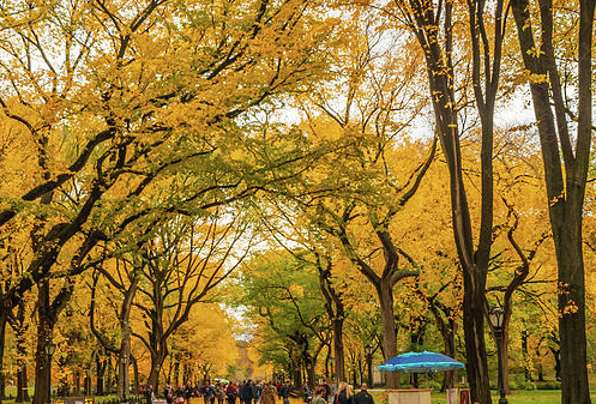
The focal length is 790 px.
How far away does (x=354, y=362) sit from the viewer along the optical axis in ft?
204

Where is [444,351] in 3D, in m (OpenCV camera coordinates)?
(8.31, 8.60, 45.97)

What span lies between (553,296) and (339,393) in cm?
2121

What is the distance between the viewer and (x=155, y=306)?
41.3 metres

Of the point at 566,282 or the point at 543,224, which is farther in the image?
the point at 543,224

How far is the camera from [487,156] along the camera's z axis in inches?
787

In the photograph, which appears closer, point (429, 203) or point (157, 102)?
point (157, 102)

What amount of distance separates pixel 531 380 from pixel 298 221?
45.1 metres

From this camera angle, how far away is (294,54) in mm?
19124

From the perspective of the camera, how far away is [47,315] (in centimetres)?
2581

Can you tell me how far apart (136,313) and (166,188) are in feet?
83.2

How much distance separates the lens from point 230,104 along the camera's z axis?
62.4 feet

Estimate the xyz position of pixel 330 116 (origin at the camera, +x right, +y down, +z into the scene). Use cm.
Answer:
(115, -310, 2947)

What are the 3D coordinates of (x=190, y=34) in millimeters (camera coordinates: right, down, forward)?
(-2604, -4023, 19092)

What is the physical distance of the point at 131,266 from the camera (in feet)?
127

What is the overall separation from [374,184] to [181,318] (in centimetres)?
2414

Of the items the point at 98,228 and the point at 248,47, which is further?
the point at 98,228

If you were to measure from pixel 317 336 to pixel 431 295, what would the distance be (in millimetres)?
19533

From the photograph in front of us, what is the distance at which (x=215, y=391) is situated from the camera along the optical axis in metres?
51.0

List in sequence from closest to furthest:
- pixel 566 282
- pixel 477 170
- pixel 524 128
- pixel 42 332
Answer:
1. pixel 566 282
2. pixel 524 128
3. pixel 42 332
4. pixel 477 170

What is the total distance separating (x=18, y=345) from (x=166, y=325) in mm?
19319

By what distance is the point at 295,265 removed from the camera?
47.1 meters

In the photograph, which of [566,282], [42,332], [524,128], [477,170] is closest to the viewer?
[566,282]
